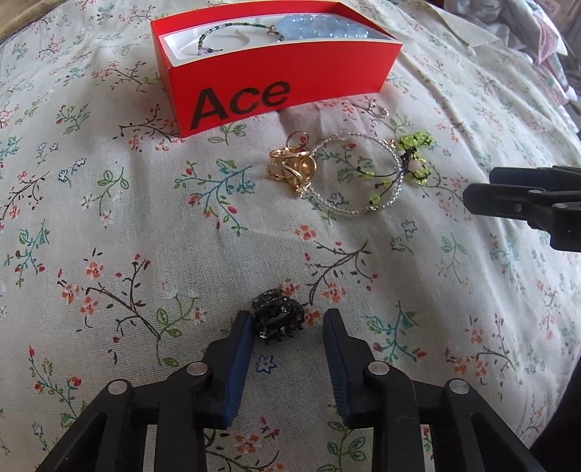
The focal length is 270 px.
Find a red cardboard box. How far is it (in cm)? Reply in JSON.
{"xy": [214, 89], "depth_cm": 13.6}
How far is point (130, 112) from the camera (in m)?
0.16
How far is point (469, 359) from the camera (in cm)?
12.0
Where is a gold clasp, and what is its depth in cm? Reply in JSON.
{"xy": [299, 173], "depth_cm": 15.5}
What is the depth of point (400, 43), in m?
0.15
